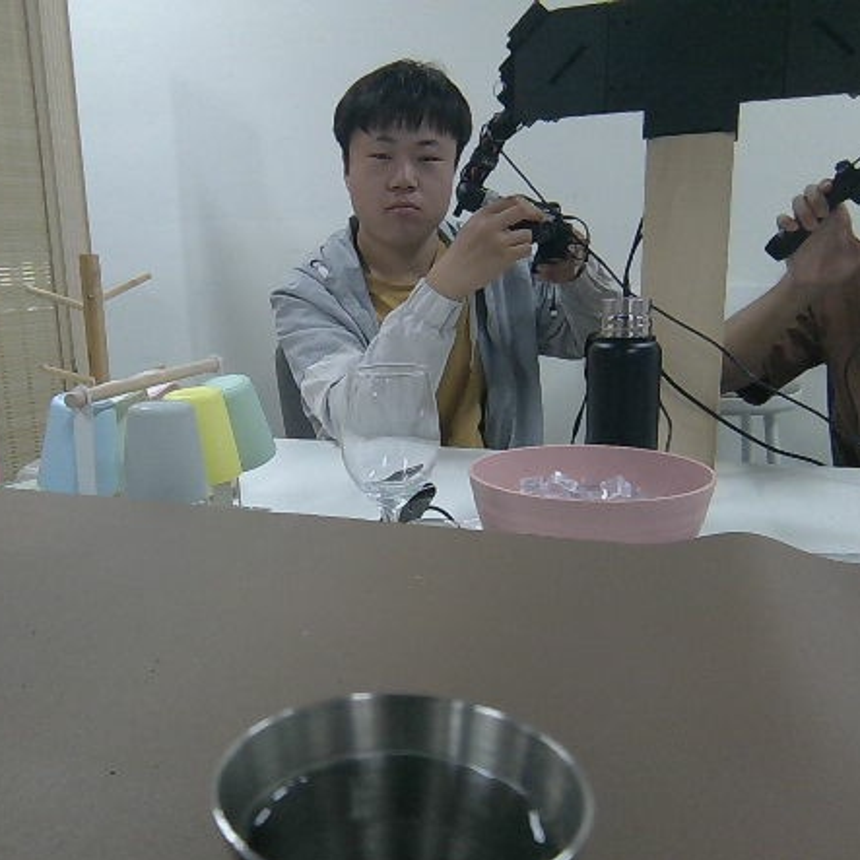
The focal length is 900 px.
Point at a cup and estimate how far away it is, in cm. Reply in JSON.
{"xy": [165, 470], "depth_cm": 76.2}
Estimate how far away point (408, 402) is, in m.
0.667
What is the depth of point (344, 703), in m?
0.135
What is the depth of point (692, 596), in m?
0.464
